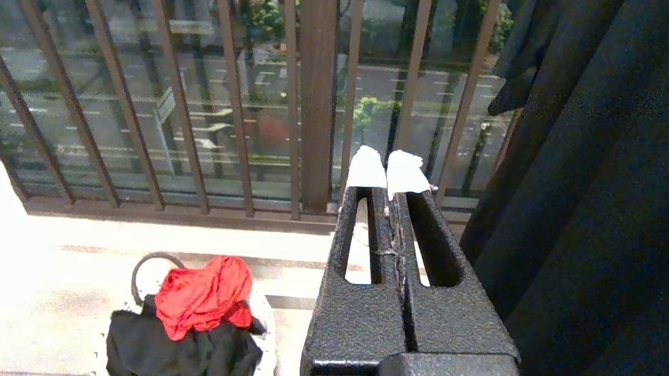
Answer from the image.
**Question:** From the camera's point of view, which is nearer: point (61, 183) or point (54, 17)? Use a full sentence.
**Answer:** Measured from the camera, the closer of point (61, 183) and point (54, 17) is point (54, 17).

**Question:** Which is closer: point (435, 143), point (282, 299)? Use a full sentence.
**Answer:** Between point (435, 143) and point (282, 299), the one closer to the camera is point (435, 143).

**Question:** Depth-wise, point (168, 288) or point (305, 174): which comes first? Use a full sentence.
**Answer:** Point (168, 288) and point (305, 174) differ in depth, and the closer of them is point (168, 288).

